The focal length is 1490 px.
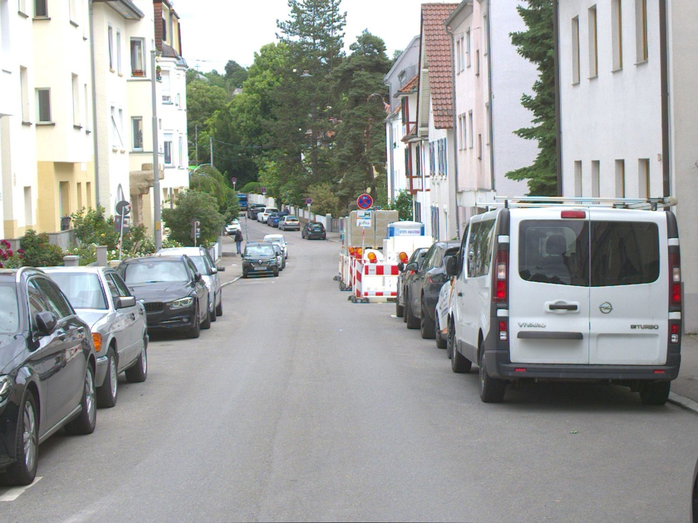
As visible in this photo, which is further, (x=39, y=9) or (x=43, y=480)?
(x=39, y=9)

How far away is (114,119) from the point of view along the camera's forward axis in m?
57.2

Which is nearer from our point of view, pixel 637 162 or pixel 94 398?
pixel 94 398

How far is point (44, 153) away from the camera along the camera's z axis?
4402cm

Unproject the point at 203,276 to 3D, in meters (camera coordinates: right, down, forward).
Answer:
(-2.62, 0.26, 26.82)

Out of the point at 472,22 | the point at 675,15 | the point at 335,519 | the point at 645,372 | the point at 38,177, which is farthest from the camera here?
the point at 472,22

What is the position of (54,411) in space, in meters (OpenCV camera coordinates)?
(-2.06, 1.04, 10.43)

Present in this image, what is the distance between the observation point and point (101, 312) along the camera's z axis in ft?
51.7

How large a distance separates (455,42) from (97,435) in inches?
2117

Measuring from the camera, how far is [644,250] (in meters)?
14.3

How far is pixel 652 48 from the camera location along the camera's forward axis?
24691 mm

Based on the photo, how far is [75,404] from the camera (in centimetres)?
1141

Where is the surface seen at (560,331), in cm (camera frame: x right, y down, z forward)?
(200, 65, 1415)

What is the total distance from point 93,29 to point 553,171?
17.1m

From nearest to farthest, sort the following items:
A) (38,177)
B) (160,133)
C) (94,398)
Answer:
(94,398)
(38,177)
(160,133)

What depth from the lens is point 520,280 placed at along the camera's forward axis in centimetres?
1415

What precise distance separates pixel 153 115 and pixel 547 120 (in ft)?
74.2

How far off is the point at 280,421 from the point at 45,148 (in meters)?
32.2

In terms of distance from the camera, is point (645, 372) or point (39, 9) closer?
point (645, 372)

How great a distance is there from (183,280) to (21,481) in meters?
16.7

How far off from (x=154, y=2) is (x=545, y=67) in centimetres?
2312

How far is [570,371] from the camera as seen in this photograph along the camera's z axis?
14053mm

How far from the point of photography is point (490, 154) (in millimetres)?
51228
